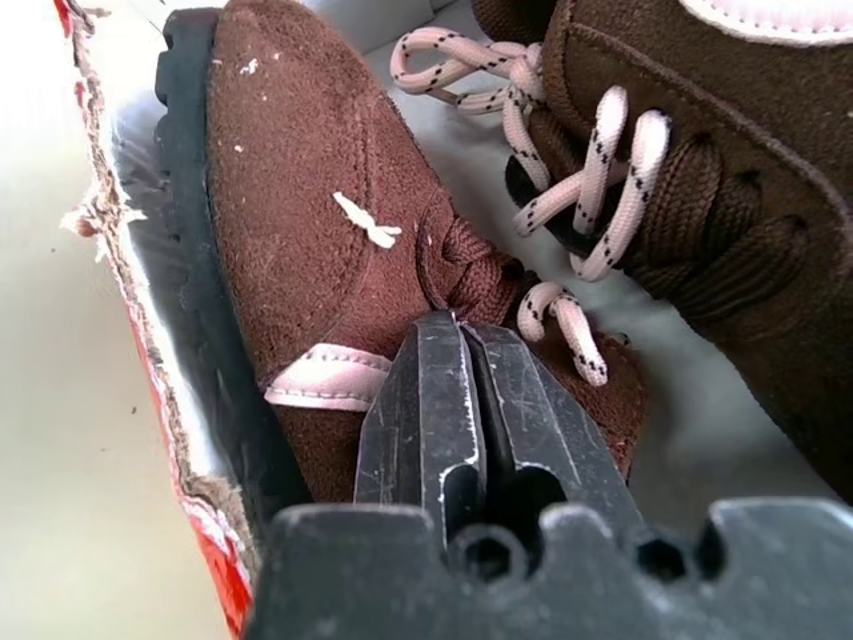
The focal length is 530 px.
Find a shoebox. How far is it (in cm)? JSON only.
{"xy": [709, 439], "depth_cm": 10.6}
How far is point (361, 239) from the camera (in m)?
0.095
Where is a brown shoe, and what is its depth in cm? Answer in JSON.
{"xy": [327, 220], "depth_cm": 9.4}
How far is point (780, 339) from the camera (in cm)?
8.1
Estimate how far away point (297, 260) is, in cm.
9.0
